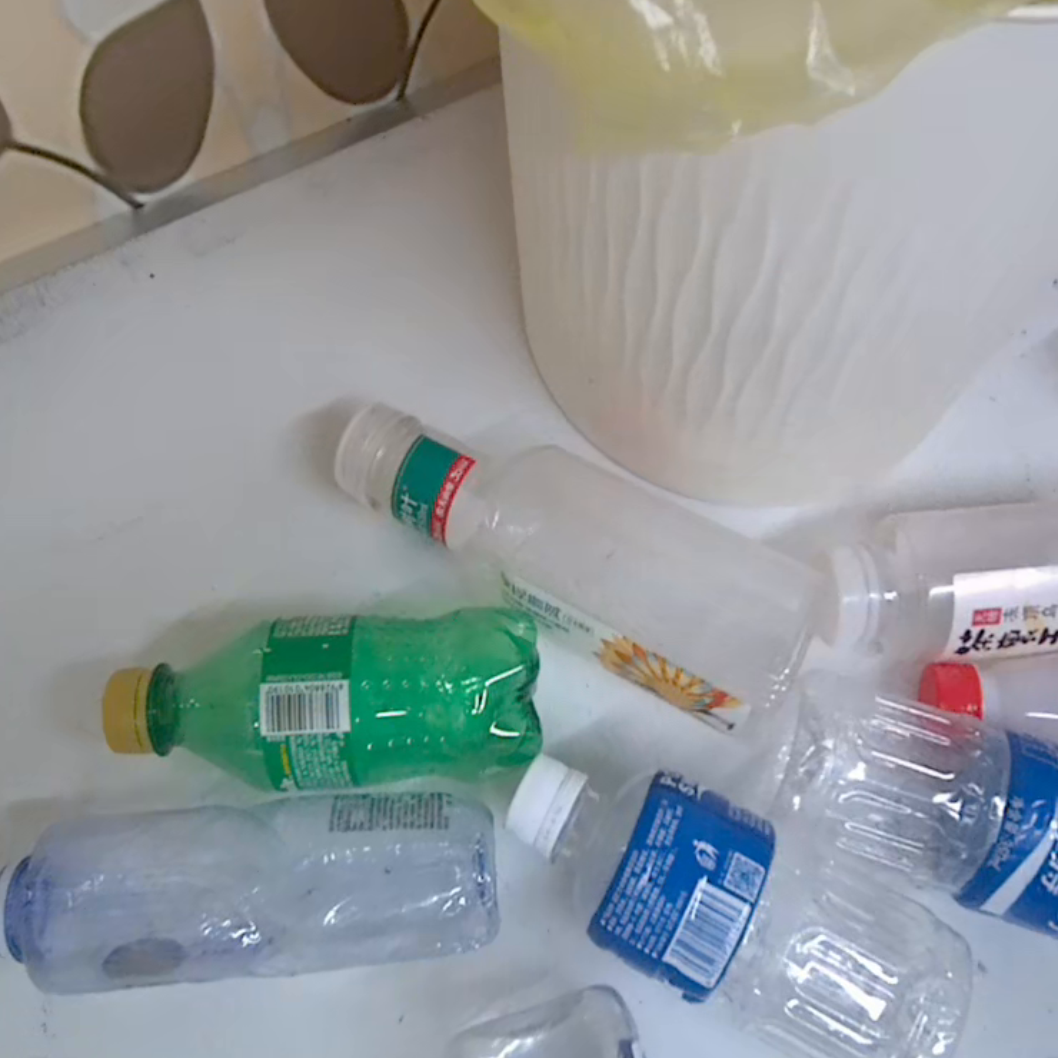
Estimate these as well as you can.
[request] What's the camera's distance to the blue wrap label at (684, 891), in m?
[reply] ~0.313m
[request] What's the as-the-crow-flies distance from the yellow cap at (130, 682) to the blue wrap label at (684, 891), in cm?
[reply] ~21.1cm
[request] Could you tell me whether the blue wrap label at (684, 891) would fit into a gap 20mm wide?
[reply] no
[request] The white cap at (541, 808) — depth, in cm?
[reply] ~34.0cm
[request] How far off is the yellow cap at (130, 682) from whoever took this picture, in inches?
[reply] ~13.9in
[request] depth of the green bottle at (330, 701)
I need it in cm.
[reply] ~33.8cm
